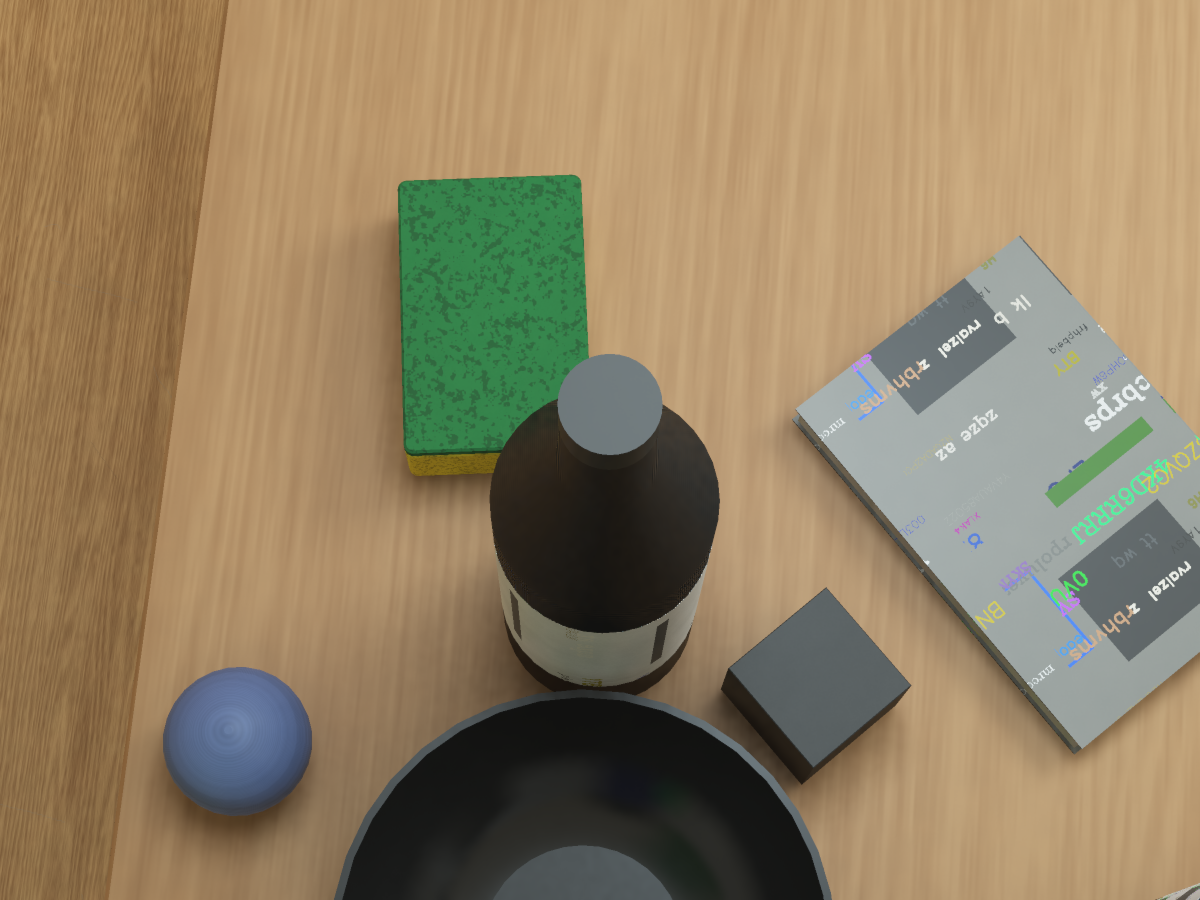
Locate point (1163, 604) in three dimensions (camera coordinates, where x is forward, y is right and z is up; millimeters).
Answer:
(994, 223, -61)

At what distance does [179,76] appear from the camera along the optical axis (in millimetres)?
1711

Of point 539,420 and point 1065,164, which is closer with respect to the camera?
point 539,420

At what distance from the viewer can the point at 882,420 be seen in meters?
1.012

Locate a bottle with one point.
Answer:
[602,531]

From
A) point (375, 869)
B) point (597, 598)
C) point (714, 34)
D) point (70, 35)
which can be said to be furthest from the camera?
point (70, 35)

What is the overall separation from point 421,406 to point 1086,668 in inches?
11.06

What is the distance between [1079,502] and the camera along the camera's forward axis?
100.4cm

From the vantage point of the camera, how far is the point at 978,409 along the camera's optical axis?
1013mm

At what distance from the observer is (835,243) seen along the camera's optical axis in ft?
3.438

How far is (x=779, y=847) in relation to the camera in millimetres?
949

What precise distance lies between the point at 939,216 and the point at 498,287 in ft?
0.632

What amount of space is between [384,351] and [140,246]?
0.689 metres

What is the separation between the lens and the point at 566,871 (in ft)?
3.203

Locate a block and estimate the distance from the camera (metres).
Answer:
(814, 685), 0.950 metres

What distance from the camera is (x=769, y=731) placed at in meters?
0.969

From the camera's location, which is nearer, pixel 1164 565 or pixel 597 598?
pixel 597 598

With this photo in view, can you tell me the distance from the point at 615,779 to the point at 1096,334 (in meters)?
0.267

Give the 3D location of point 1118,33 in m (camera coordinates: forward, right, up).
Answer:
(1.074, 0.222, 0.178)
